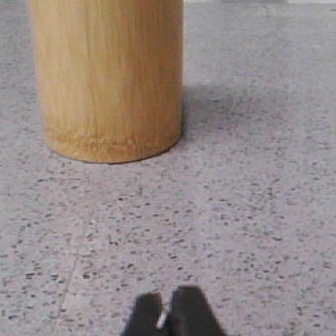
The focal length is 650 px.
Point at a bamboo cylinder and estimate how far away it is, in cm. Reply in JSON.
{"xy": [101, 21], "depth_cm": 30.8}
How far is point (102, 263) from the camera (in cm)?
26.2
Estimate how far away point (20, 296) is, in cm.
24.4
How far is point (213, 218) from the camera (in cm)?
29.3
